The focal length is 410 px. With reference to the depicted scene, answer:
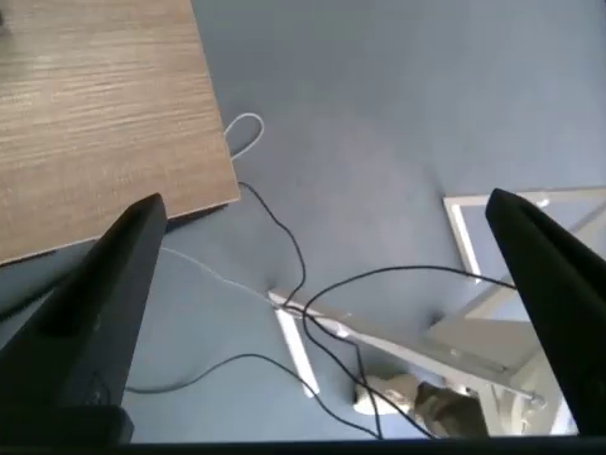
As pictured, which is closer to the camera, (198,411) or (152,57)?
(152,57)

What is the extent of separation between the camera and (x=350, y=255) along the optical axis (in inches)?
52.66

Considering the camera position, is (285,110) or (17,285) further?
(285,110)

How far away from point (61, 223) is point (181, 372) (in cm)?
92.2

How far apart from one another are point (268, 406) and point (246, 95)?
91.4 cm

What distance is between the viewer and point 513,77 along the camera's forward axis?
5.794ft

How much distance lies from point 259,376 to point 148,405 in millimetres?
311

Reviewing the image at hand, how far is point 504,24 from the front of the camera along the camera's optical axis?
5.738 ft

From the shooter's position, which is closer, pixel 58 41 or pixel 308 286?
pixel 58 41

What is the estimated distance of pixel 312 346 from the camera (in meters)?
1.282

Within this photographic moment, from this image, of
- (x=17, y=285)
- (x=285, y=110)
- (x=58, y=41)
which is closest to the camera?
(x=58, y=41)

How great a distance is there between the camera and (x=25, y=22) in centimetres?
27.2

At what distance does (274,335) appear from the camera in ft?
4.013

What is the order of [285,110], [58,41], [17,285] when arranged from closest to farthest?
[58,41] → [17,285] → [285,110]

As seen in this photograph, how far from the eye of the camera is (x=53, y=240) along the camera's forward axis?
0.918 ft

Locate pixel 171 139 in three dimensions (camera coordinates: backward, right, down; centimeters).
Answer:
(-31.8, -10.3, -6.8)

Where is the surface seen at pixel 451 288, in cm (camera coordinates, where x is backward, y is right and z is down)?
(-152.6, 54.5, 22.6)

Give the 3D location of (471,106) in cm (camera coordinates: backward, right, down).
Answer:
(-163.4, 66.3, -47.5)

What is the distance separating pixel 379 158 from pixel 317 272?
1.471 ft

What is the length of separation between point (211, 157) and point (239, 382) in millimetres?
983

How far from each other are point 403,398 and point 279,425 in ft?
1.415

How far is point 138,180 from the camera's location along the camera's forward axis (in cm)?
30.6

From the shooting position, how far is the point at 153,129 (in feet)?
1.023
